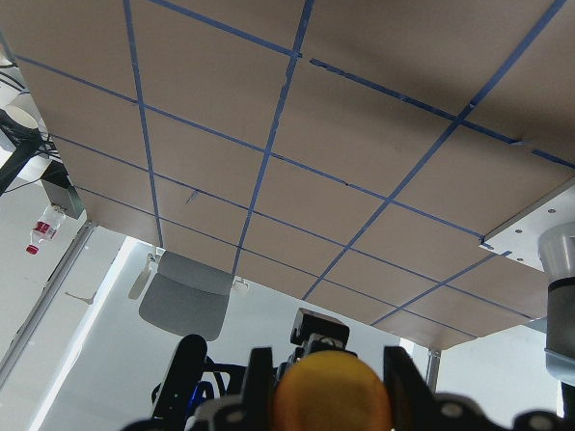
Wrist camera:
From this vantage point, how far off is the spot at x=282, y=166? Reply in plain English.
=> Measured from the camera, the spot at x=282, y=166 is 0.83 m away.
Estimate how far from the lens the spot at x=96, y=384 is. Reply in plain English.
=> In this image, the depth of the spot at x=96, y=384 is roughly 2.21 m.
Depth of the spot at x=59, y=1 from the viewer? Reply in plain English.
=> The picture puts the spot at x=59, y=1 at a depth of 0.64 m.
Depth of the spot at x=56, y=282 from the viewer? Reply in plain English.
=> From where the picture was taken, the spot at x=56, y=282 is about 1.29 m away.
What's the straight distance from the spot at x=96, y=384 over to the spot at x=59, y=1? Reply in plain English.
=> The segment joining the spot at x=96, y=384 and the spot at x=59, y=1 has a length of 2.03 m.
Tell me how far it is between the spot at x=111, y=316 and the spot at x=282, y=166. Reply in plain English.
=> As the crow flies, the spot at x=111, y=316 to the spot at x=282, y=166 is 1.81 m.
